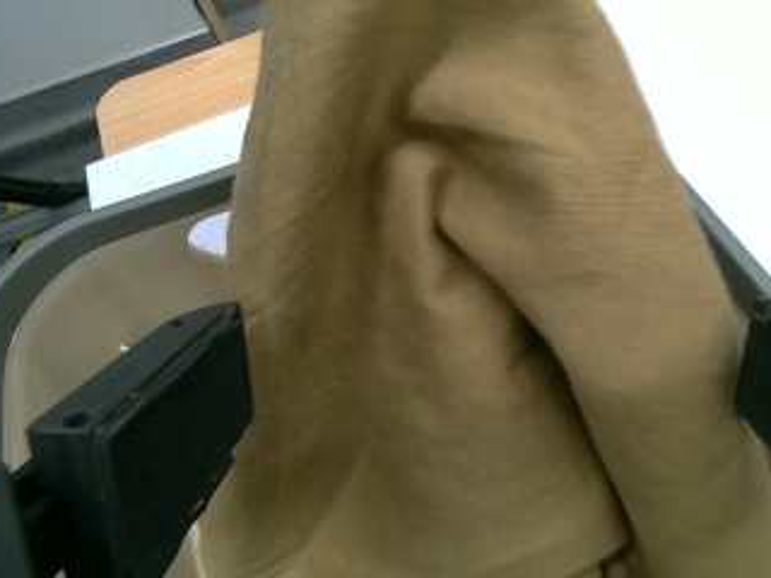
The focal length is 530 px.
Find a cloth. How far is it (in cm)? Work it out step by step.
Location: (471, 314)
Opposite edges: (234, 288), (726, 288)
Apparent size = 726 - 234 = 492 px
Physical size: about 8.8 cm
Depth = focal length * physical size / apparent size = 530 * 8.8 / 492 = 9.5 cm
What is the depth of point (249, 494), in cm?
11.2
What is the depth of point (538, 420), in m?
0.107
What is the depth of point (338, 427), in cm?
12.4
